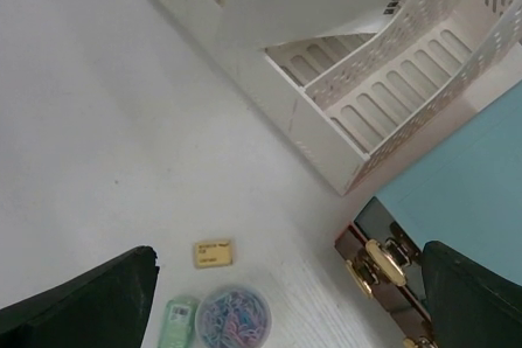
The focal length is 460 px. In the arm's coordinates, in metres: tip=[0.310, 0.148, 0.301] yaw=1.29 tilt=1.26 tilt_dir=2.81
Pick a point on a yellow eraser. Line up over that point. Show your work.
Yellow eraser: at (210, 252)
Going straight down, the gripper lands at: (254, 329)
Gap right in the image ≈ -0.040 m
Gap up in the image ≈ 0.070 m
Image right, in the arm's axes = (cos(yaw), sin(yaw)) = (cos(1.29), sin(1.29)) = (0.277, 0.961)
Image up, in the arm's axes = (-sin(yaw), cos(yaw)) = (-0.961, 0.277)
Move = gap right * image right + gap up * image up = -0.040 * (0.277, 0.961) + 0.070 * (-0.961, 0.277) = (-0.078, -0.019) m
Target = tip + move = (0.310, 0.148) + (-0.078, -0.019) = (0.232, 0.129) m
Distance to move = sqrt((-0.078)^2 + (-0.019)^2) = 0.080 m
Lined up to begin with (within 0.02 m)? 0.080 >= 0.02, so no
